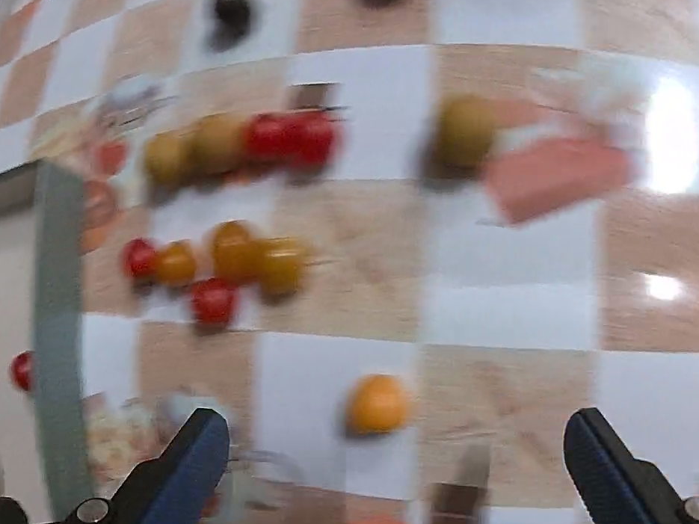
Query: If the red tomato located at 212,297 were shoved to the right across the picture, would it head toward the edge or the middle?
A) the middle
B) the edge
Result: A
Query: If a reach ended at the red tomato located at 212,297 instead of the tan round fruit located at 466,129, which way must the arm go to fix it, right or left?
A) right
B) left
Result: A
